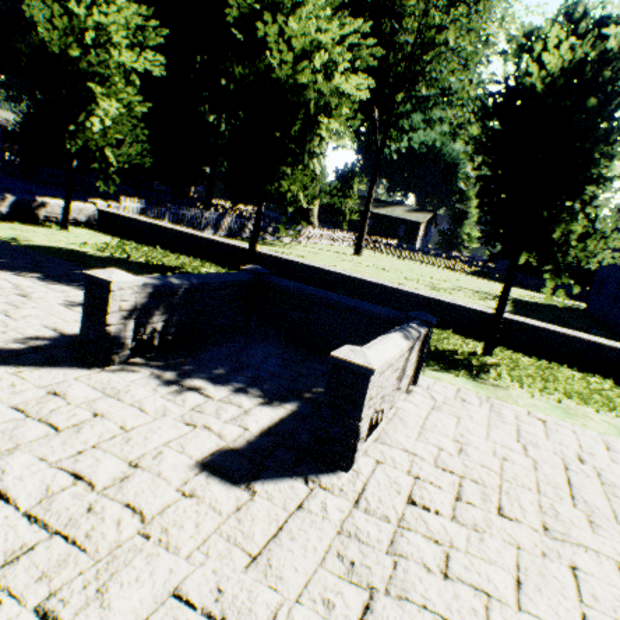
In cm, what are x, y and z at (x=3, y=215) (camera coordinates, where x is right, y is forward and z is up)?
(-919, 1417, 285)

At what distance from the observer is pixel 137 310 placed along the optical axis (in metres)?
5.68

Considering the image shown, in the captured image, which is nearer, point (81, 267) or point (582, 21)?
point (582, 21)

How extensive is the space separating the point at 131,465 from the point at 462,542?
2.72 metres

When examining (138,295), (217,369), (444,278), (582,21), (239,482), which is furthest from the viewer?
(444,278)

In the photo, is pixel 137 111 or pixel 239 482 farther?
pixel 137 111

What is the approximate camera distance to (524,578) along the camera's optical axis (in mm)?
3236

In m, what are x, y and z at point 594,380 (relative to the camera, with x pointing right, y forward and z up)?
(6.35, 9.54, -1.58)

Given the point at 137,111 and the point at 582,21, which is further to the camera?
the point at 137,111

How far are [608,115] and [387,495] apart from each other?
24.7 ft

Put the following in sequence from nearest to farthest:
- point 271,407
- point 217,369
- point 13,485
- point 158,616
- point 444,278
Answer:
point 158,616 < point 13,485 < point 271,407 < point 217,369 < point 444,278

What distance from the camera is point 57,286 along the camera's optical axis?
838cm

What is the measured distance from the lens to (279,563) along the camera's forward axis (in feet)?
9.80

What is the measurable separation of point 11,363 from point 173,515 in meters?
3.01

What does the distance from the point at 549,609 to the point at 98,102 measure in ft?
48.3

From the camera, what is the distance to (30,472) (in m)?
3.43

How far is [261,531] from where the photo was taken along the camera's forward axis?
10.7 feet

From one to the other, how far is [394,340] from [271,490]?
92.0 inches

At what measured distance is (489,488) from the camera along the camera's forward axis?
4.39m

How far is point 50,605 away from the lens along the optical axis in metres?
2.46

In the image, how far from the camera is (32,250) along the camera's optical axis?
36.0ft

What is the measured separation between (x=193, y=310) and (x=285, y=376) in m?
1.68

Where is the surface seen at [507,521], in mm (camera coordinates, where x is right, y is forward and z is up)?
(1773, 3896, -1889)
